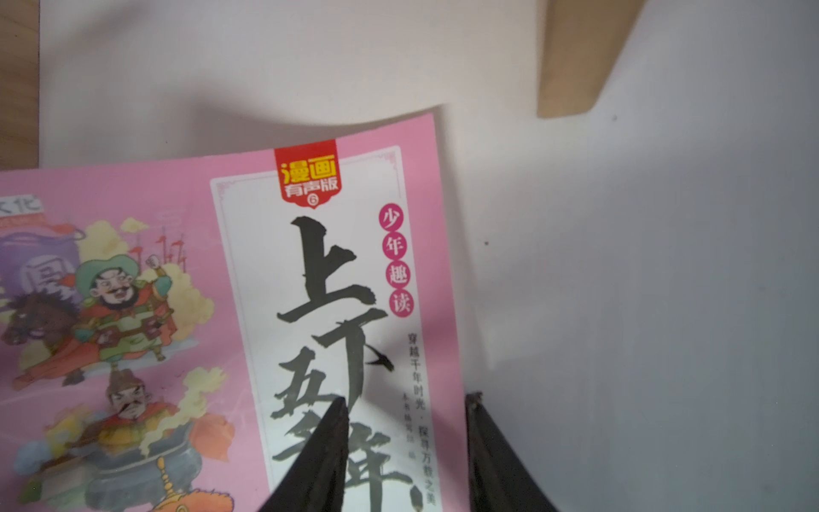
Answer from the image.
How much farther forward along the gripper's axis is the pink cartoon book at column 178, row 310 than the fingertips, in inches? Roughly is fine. 1 inch
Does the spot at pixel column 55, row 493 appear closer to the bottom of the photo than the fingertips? yes
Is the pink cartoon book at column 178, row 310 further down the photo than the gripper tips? no
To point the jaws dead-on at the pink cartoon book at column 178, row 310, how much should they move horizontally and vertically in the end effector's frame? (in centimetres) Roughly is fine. 8 centimetres to the left and 2 centimetres up
